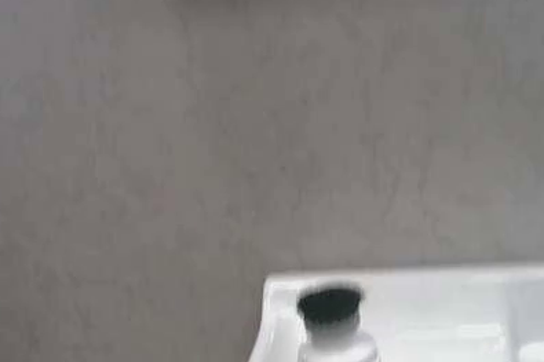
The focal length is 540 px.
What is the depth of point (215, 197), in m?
0.501
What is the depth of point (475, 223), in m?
0.477
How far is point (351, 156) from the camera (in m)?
0.472
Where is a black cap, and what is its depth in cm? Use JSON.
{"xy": [329, 306], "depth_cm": 25.0}
